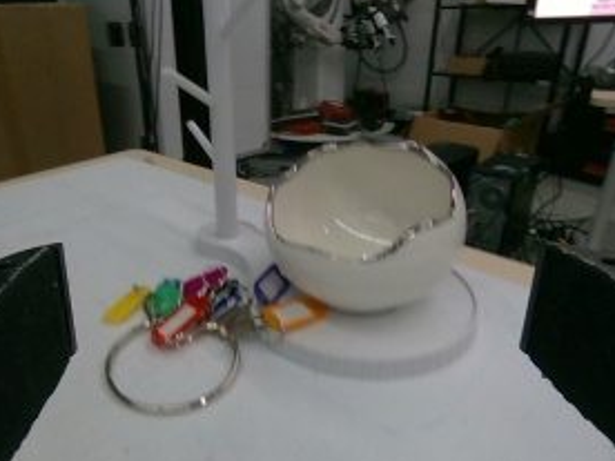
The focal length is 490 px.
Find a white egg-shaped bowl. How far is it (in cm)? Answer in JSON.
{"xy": [366, 241], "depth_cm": 37.5}
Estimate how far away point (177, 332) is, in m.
0.32
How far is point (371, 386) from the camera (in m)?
0.29
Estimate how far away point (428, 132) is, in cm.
245.5
